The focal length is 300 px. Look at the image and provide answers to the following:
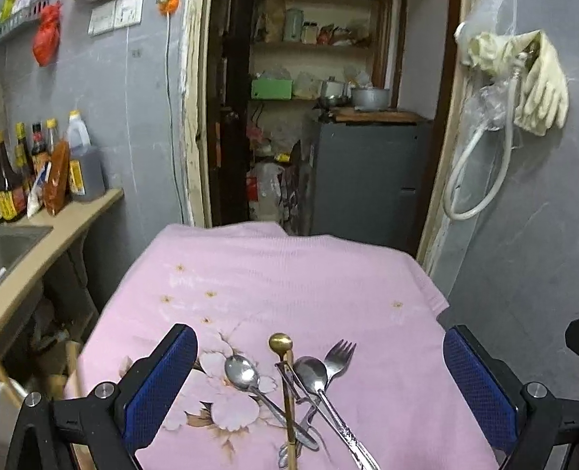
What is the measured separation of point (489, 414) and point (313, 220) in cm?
114.1

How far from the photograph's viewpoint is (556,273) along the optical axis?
441 millimetres

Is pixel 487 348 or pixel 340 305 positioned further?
pixel 487 348

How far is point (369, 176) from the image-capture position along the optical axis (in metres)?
1.118

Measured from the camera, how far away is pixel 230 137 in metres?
1.472

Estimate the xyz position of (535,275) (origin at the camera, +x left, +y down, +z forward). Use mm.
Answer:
(-566, 91, 510)

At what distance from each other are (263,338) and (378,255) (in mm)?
259

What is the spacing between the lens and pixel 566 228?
41.7 centimetres

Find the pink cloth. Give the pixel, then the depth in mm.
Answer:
(277,283), 434 mm

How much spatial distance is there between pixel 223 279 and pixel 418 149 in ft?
3.220

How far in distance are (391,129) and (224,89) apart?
0.855 metres

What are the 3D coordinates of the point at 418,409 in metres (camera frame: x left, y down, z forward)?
(-0.134, 0.188, 0.257)

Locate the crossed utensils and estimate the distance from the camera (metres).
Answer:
(306, 404), 0.275 metres

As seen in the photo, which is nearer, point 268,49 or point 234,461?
point 234,461

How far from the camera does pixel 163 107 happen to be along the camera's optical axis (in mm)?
663

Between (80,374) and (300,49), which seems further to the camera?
(300,49)

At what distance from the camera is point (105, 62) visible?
581mm

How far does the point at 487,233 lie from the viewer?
72.5 cm

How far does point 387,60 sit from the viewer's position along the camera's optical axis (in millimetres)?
1570
